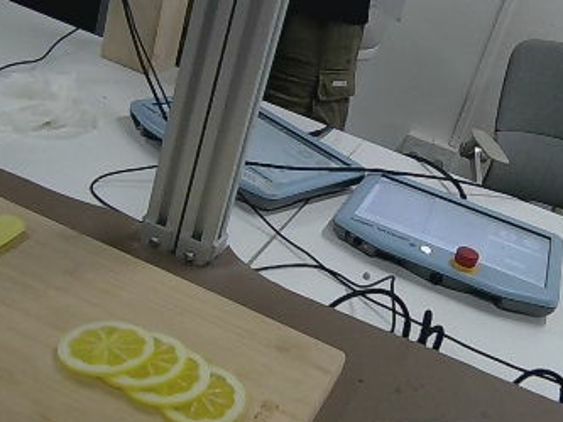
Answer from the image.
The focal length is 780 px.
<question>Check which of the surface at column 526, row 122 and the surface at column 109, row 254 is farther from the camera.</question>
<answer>It would be the surface at column 526, row 122.</answer>
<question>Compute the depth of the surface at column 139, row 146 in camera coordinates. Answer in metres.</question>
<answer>Roughly 1.082 m.</answer>
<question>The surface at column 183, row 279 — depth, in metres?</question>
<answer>I'd estimate 0.625 m.</answer>
